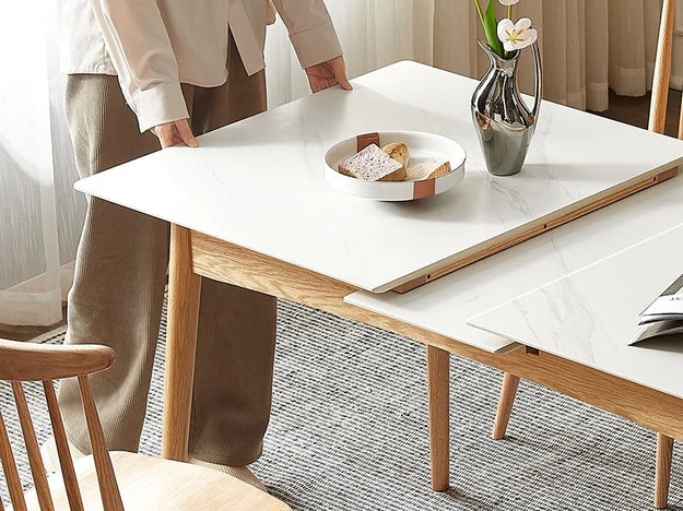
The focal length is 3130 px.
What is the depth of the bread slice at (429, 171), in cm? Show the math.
Endpoints: (407, 174), (451, 167)
True size ≈ 6.7 cm
Size in the image = √((451 - 407)² + (174 - 167)²) = 45 px
Depth = focal length · true size / size in the image = 3130 · 6.7 / 45 = 466.0 cm
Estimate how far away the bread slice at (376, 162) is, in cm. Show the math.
Endpoints: (345, 159), (405, 177)
True size ≈ 9.2 cm
Size in the image = √((405 - 345)² + (177 - 159)²) = 63 px
Depth = focal length · true size / size in the image = 3130 · 9.2 / 63 = 457.1 cm
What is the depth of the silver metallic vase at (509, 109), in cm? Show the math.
Endpoints: (504, 57), (504, 177)
True size ≈ 17.7 cm
Size in the image = 177 - 57 = 120 px
Depth = focal length · true size / size in the image = 3130 · 17.7 / 120 = 461.7 cm
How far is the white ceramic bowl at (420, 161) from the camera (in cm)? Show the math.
Endpoints: (325, 165), (465, 165)
True size ≈ 20.9 cm
Size in the image = 465 - 325 = 140 px
Depth = focal length · true size / size in the image = 3130 · 20.9 / 140 = 467.3 cm
